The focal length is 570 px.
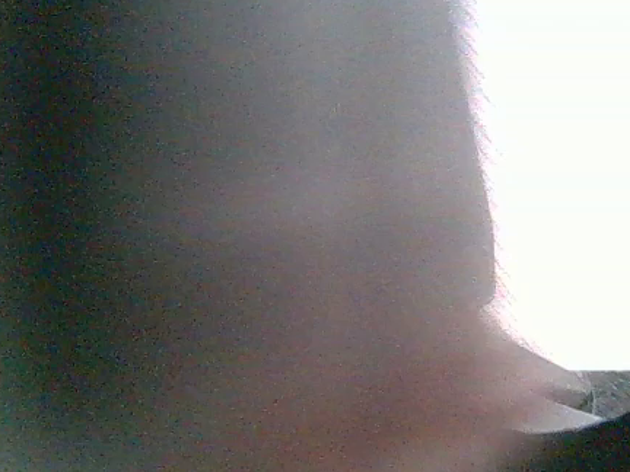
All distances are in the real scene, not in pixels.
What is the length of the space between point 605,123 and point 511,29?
0.130 ft

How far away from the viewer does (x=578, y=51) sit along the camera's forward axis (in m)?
0.18

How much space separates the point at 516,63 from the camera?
0.569ft

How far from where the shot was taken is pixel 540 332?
0.16 meters

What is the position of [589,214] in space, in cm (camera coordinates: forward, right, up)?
(17.1, 8.0, 0.6)

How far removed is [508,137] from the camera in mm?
170

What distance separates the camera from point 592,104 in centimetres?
17.5

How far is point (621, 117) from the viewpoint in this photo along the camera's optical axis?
176 mm

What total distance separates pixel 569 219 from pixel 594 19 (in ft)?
0.21

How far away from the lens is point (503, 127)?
0.559 ft

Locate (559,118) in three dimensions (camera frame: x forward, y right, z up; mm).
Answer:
(173, 72, 35)

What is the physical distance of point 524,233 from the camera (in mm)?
167

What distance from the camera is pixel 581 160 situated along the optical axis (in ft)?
0.57

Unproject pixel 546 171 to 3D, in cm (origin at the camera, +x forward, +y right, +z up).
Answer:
(17.0, 6.7, 1.9)
